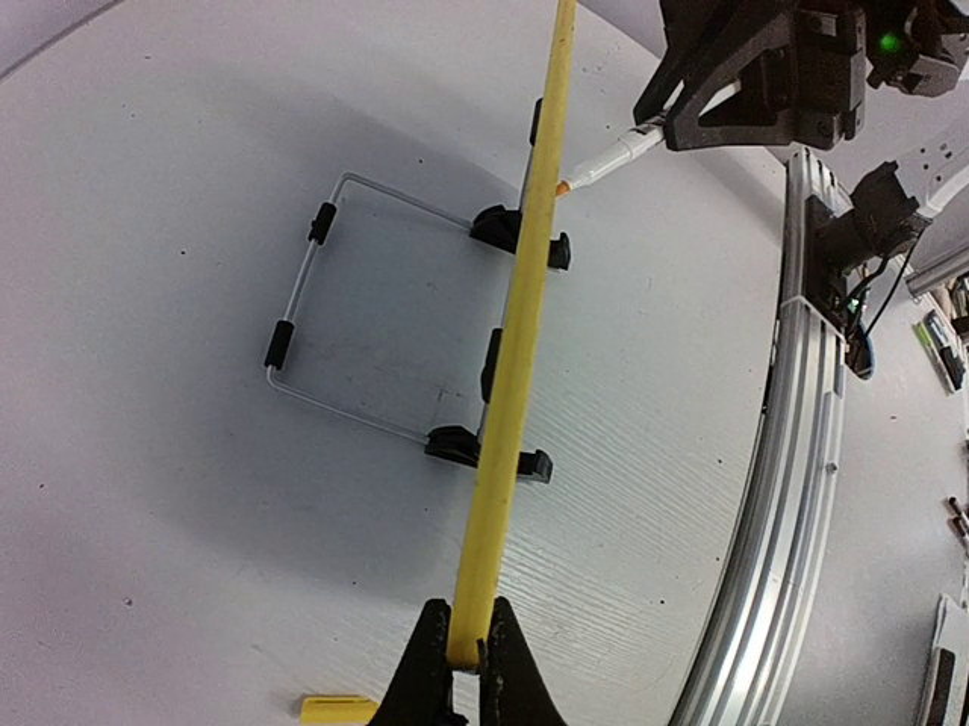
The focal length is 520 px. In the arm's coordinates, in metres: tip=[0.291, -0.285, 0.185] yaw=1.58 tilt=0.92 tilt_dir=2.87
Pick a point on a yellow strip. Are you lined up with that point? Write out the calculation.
Yellow strip: at (476, 590)
Spot straight below the gripper: (358, 586)
Gap right in the image: about -0.010 m (as if seen from straight overhead; perspective puts the point's pixel right of the landing spot)
Gap up in the image: about 0.006 m
Image right, in the arm's axes = (cos(yaw), sin(yaw)) = (cos(1.58), sin(1.58)) = (-0.009, 1.000)
Image up, in the arm's axes = (-sin(yaw), cos(yaw)) = (-1.000, -0.009)
Move = gap right * image right + gap up * image up = -0.010 * (-0.009, 1.000) + 0.006 * (-1.000, -0.009) = (-0.006, -0.010) m
New position = tip + move = (0.291, -0.285) + (-0.006, -0.010) = (0.285, -0.295) m
Distance to move = sqrt((-0.006)^2 + (-0.010)^2) = 0.012 m
Lined up (within 0.02 m)? 0.012 < 0.02, so yes
